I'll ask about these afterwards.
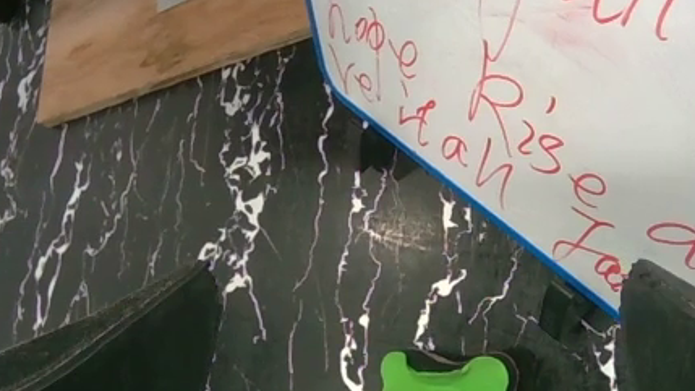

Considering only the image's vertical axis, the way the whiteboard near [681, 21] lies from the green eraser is up.
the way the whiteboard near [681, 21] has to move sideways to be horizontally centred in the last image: left.
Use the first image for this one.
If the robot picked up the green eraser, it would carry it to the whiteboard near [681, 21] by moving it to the right in the frame.
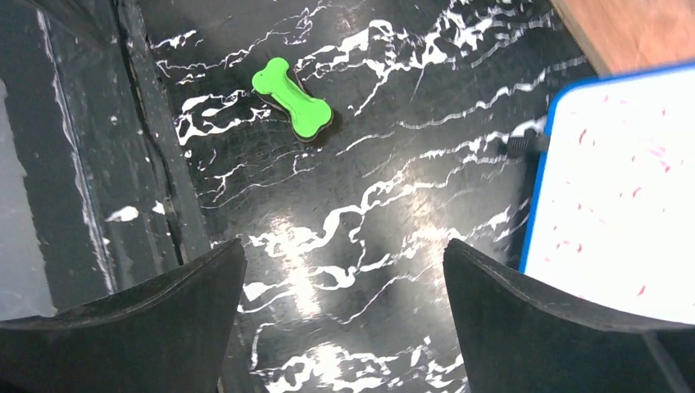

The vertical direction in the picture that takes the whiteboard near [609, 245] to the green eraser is up.
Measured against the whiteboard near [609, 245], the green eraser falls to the left in the image.
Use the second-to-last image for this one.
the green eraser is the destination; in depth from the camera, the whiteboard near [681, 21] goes farther
